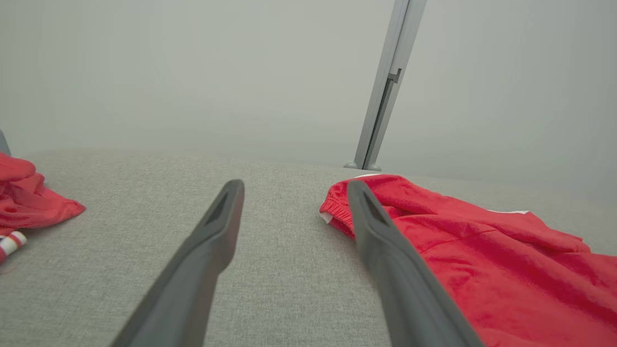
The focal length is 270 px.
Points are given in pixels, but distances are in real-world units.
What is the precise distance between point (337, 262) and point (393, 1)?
582 millimetres

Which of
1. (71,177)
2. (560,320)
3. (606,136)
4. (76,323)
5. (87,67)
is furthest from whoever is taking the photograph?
(606,136)

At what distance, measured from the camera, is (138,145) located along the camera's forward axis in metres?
0.699

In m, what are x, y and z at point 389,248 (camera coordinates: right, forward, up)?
(0.023, 0.076, -0.021)

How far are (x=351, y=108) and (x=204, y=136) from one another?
1.263ft

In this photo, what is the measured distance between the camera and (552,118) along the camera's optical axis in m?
0.729

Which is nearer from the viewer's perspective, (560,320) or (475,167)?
(560,320)

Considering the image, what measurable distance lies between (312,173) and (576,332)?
0.324 metres

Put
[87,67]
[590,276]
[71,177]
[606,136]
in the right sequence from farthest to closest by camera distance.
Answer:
1. [606,136]
2. [87,67]
3. [71,177]
4. [590,276]

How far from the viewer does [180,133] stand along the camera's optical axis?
0.690m

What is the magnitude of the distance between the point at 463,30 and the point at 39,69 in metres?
0.990

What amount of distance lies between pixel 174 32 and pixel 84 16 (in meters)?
0.192

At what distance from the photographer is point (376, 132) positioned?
2.406ft

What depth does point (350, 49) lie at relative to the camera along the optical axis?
0.619 meters

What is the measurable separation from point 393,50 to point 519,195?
0.401 metres

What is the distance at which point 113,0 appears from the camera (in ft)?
1.773

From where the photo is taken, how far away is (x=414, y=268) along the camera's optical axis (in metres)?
0.070

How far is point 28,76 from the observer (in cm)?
59.7

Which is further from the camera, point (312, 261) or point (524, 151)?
point (524, 151)

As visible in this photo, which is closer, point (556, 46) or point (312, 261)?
point (312, 261)

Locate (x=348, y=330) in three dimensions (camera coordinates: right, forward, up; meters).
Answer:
(0.029, 0.199, -0.115)

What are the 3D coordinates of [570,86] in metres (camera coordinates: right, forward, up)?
(0.687, 0.687, 0.227)

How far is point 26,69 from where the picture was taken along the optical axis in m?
0.589
